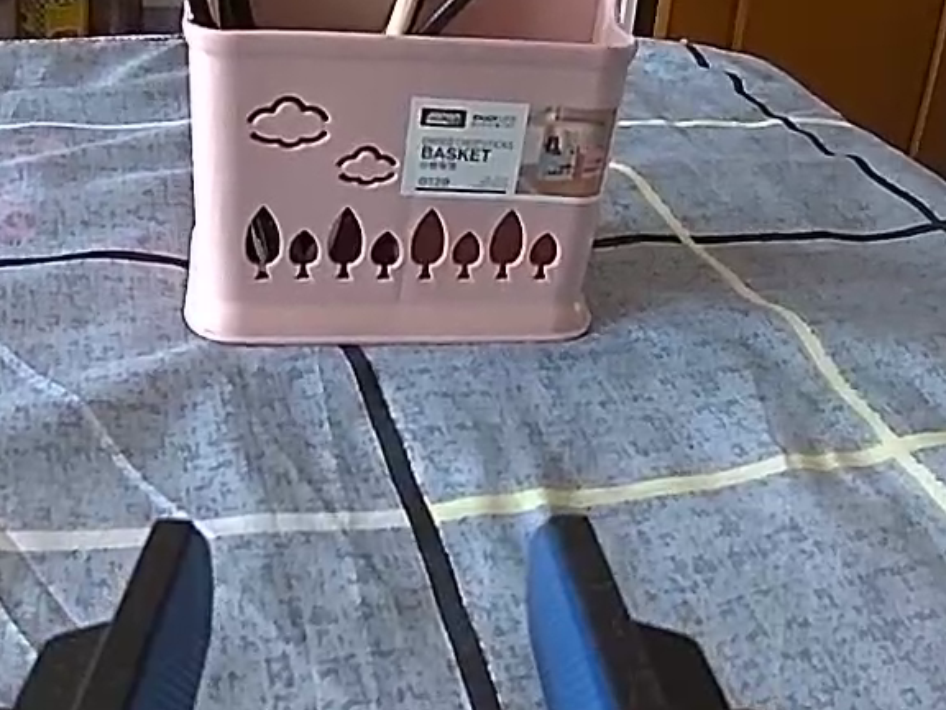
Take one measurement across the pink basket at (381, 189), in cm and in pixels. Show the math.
Real size ~ 13.8 cm
Opposite edges: (193, 117), (613, 124)
Apparent size = sqrt((613 - 193)**2 + (124 - 117)**2) = 420 px
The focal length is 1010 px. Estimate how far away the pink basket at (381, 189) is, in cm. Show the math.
Depth = focal length * real size / apparent size = 1010 * 13.8 / 420 = 33.2 cm
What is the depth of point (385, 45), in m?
0.305
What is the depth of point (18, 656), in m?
0.217
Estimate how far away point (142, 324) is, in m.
0.351
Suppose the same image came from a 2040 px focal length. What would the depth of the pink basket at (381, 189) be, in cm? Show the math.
Depth = focal length * real size / apparent size = 2040 * 13.8 / 420 = 67.0 cm
